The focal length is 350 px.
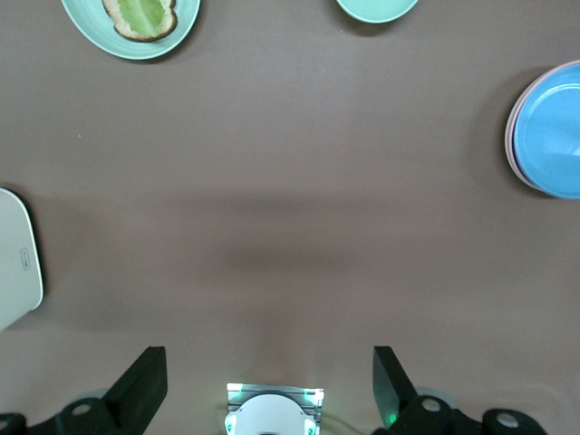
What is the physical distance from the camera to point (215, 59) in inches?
20.98

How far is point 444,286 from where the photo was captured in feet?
2.11

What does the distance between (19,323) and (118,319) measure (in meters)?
0.19

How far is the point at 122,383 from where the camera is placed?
0.12 meters

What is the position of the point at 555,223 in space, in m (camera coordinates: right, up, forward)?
(0.459, -0.003, 0.607)

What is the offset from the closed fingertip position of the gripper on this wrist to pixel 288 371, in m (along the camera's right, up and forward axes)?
(0.002, -0.236, 0.533)

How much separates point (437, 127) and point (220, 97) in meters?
0.35

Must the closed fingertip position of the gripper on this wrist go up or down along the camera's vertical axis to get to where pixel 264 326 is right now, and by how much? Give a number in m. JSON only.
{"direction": "down", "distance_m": 0.138}

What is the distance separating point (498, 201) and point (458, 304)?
20.3 cm

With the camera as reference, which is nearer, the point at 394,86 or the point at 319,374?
the point at 394,86

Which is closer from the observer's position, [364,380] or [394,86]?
[394,86]

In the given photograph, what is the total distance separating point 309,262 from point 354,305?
0.404 feet

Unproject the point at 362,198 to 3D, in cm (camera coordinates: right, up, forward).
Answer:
(11.7, 3.9, 59.4)

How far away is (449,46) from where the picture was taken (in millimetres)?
526

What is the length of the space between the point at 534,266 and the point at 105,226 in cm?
76.8

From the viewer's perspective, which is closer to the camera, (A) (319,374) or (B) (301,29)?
(B) (301,29)

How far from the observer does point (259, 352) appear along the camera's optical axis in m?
0.69

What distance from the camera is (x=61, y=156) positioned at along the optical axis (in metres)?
0.58

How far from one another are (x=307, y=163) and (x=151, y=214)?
281 millimetres

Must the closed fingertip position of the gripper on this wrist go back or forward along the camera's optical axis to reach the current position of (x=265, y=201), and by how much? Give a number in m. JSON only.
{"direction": "forward", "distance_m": 0.432}

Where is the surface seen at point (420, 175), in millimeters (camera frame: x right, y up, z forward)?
(212, 77, 583)

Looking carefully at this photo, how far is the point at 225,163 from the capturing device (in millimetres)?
578

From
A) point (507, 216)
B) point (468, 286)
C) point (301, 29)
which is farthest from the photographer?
point (468, 286)

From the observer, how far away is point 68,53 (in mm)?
530

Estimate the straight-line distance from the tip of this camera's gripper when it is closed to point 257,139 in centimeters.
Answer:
44.9

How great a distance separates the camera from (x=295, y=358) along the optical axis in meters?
0.69

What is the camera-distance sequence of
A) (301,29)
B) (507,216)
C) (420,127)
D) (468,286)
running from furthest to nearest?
(468,286), (507,216), (420,127), (301,29)
